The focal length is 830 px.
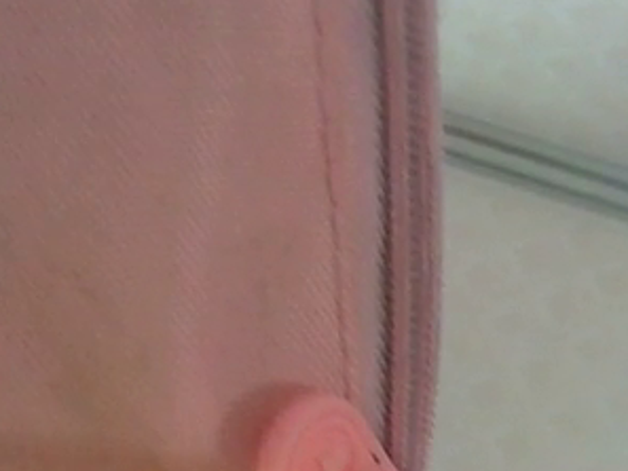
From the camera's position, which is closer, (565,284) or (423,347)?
(423,347)

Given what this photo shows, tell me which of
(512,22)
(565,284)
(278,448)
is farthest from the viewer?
(565,284)

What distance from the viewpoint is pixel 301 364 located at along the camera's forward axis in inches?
3.56

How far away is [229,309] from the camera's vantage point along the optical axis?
9.1 centimetres

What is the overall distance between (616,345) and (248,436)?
66.2 centimetres

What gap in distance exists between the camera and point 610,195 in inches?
28.38

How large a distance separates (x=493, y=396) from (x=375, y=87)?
622 millimetres

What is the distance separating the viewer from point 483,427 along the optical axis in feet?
2.205

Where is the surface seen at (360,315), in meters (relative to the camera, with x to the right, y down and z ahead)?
(0.005, 0.009, 0.092)

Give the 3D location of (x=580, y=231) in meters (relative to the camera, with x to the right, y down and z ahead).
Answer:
(0.236, -0.003, 0.734)

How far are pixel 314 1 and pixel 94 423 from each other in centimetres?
5.3

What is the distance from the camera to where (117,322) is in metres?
0.091

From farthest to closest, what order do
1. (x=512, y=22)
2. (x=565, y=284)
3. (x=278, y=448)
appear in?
(x=565, y=284), (x=512, y=22), (x=278, y=448)

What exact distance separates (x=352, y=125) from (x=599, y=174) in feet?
2.217

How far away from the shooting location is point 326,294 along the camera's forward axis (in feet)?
0.299

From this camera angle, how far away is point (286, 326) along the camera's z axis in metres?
0.091

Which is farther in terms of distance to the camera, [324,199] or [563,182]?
[563,182]

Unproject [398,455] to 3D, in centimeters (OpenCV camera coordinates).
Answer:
(1.0, 2.6, 9.7)

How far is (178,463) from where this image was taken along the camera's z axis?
0.295ft

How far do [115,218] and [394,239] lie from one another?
0.103ft

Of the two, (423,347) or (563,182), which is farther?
(563,182)

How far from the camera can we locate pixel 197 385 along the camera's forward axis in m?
0.090

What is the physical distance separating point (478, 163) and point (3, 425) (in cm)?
68.6
